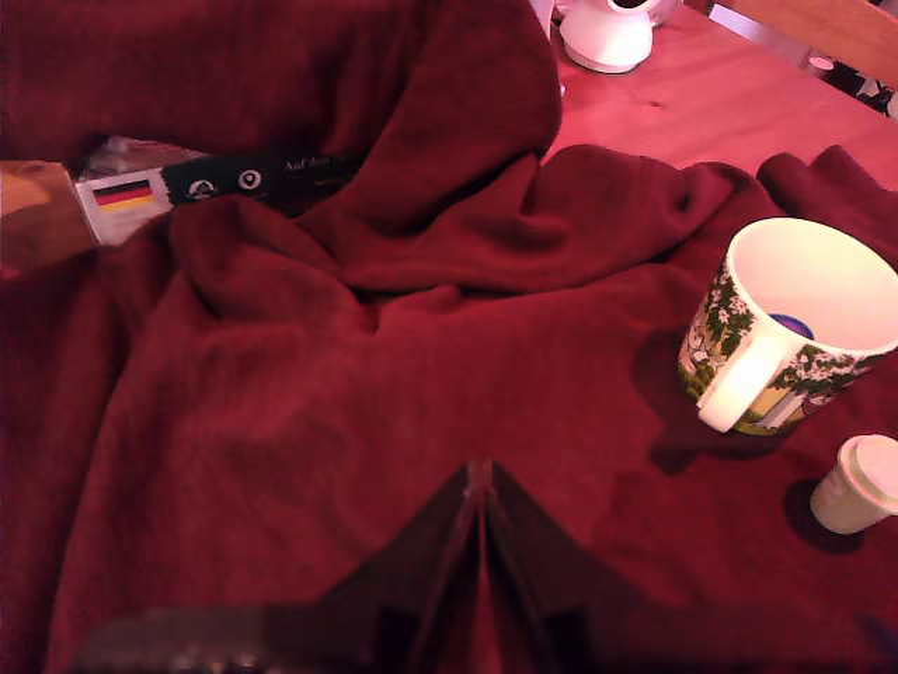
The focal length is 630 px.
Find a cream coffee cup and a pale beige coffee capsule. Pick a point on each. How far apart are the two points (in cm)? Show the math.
Cream coffee cup: pixel (723, 320), depth ≈ 29.4 cm
Pale beige coffee capsule: pixel (859, 485), depth ≈ 26.9 cm
Offset across the image ≈ 8.4 cm
Depth offset = 29.4 - 26.9 = 2.5 cm
Total distance = sqrt(offset across the image^2 + depth offset^2) = sqrt(8.4^2 + 2.5^2) = 8.8 cm
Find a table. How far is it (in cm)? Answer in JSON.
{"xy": [324, 420], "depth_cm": 29.5}
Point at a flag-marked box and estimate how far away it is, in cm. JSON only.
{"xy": [125, 194], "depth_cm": 32.6}
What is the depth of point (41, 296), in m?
0.305
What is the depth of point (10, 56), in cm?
27.6
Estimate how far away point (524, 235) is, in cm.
37.4
